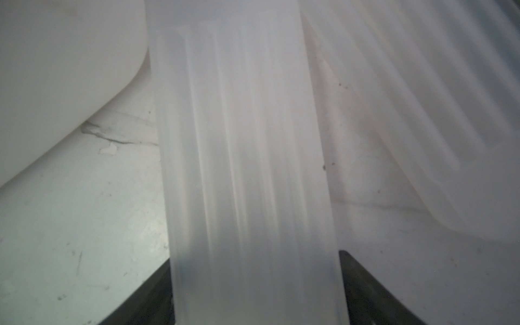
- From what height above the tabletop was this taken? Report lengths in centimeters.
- The camera is at 10.0 centimeters.
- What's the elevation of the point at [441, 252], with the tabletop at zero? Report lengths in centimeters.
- Its height is 0.0 centimeters.
